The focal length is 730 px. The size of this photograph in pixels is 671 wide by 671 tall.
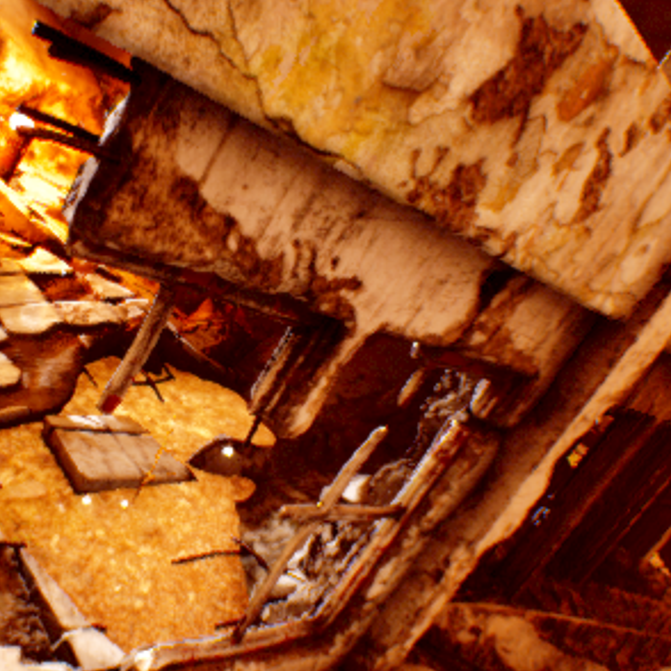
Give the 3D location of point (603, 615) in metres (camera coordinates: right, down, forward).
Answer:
(1.93, 2.11, 6.09)

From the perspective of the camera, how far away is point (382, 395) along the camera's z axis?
23.7ft

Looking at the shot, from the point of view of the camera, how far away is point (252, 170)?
5.26 ft

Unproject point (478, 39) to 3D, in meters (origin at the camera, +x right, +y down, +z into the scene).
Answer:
(0.30, -0.66, 1.73)

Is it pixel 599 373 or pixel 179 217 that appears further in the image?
pixel 599 373

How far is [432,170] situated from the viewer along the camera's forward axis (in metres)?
1.88

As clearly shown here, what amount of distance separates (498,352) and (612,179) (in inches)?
29.6

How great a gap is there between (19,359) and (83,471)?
4.85ft

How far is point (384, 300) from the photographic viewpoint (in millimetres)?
2247

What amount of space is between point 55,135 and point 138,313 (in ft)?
18.1

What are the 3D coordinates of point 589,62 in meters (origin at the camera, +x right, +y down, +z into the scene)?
(0.64, -0.72, 2.09)

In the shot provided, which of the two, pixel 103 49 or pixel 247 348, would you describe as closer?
pixel 247 348

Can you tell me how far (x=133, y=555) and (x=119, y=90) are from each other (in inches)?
471

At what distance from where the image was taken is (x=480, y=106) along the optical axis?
1.87 meters

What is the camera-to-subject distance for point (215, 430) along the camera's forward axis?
6.29m

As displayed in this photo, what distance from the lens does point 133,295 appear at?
23.3 feet

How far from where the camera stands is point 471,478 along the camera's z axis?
3.54m

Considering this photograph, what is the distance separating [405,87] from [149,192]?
2.01 ft

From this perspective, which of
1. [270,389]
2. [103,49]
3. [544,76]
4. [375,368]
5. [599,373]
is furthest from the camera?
[103,49]

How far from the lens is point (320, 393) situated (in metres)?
2.30

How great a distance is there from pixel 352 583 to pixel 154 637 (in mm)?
1428

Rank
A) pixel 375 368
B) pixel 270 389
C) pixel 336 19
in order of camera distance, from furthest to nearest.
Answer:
pixel 375 368 > pixel 270 389 > pixel 336 19

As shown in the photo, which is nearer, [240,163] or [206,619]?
[240,163]
